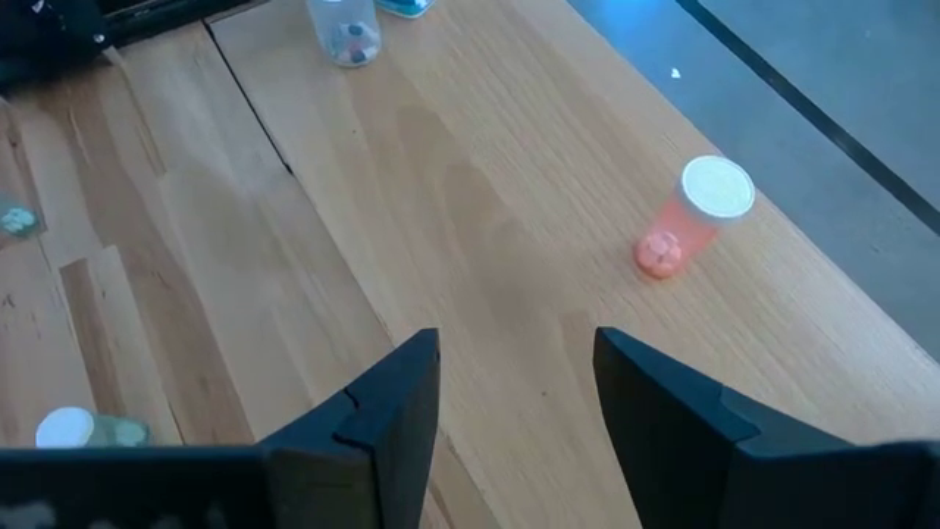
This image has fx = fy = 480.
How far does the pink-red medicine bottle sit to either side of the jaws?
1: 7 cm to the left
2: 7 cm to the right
2
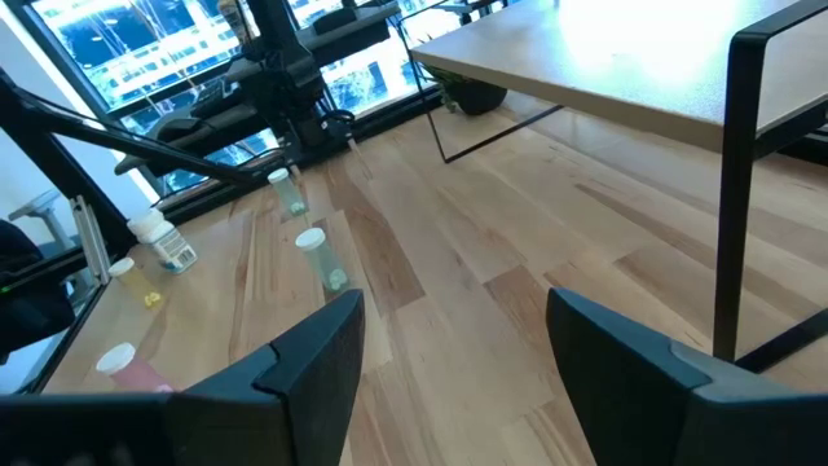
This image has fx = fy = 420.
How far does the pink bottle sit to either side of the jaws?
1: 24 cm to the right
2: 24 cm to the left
2
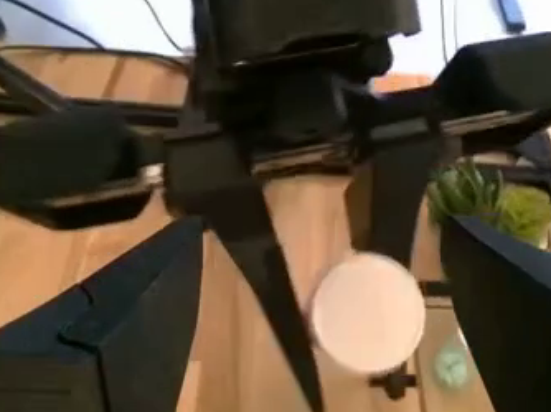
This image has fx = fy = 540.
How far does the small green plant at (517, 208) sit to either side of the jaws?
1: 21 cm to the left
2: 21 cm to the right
2
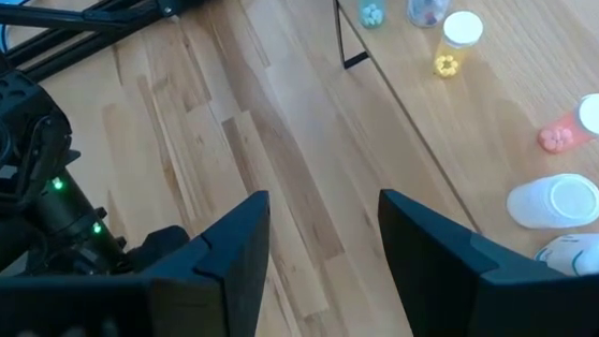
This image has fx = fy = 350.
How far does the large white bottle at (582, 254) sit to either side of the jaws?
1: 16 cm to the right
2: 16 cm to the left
1
